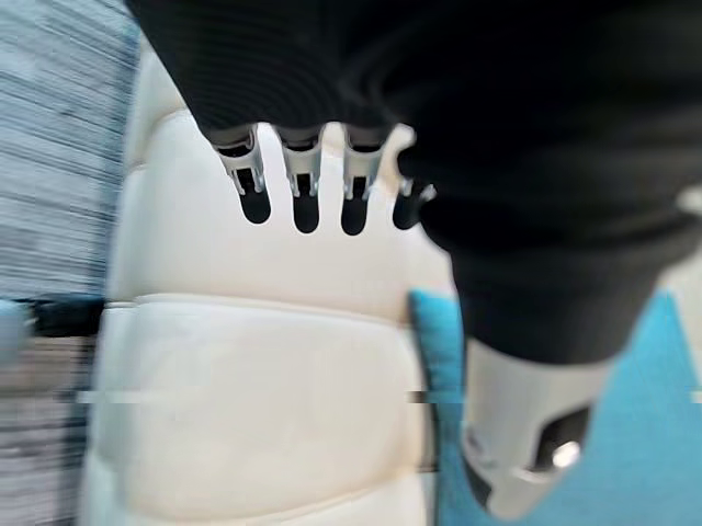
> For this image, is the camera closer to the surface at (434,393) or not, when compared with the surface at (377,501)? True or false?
false
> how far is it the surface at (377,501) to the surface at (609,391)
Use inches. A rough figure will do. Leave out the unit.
13
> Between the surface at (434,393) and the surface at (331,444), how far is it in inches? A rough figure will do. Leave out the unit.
7
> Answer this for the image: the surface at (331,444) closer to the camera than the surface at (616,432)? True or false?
true
